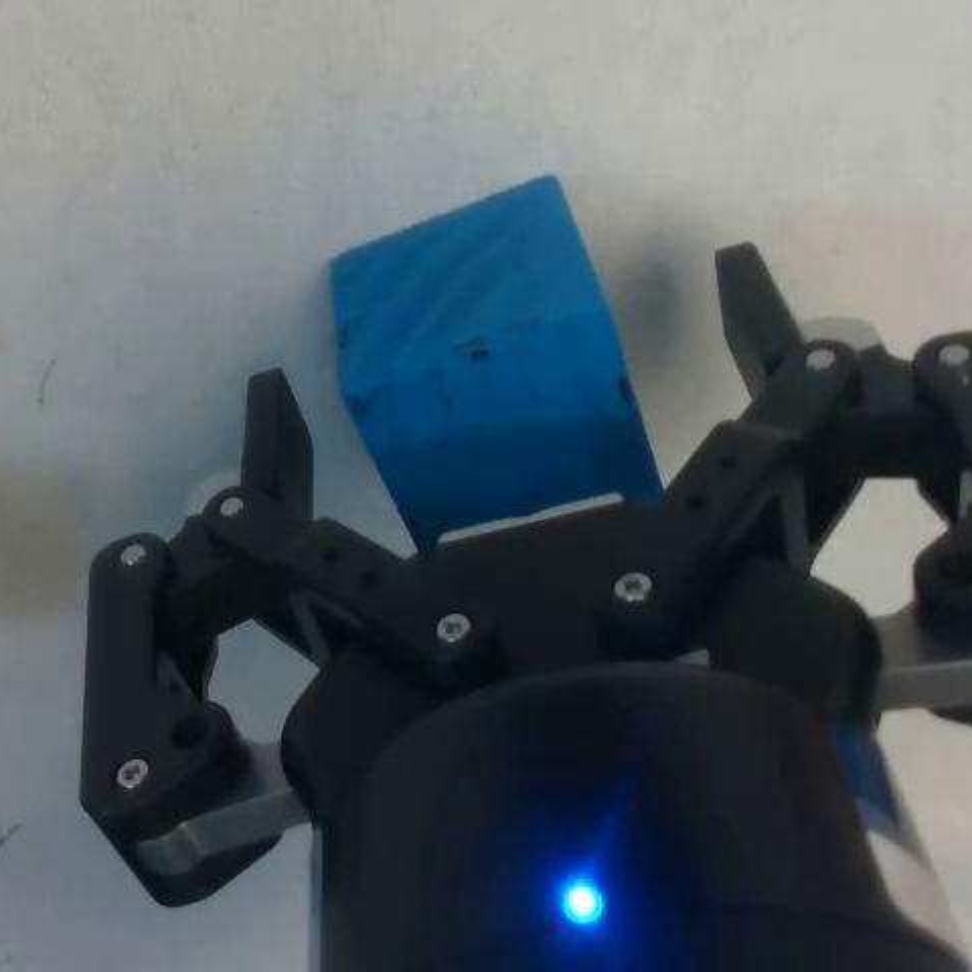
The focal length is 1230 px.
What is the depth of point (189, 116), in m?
0.236
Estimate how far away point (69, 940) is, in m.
0.418
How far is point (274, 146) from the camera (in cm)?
24.1
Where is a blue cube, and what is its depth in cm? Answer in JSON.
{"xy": [487, 393], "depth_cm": 21.8}
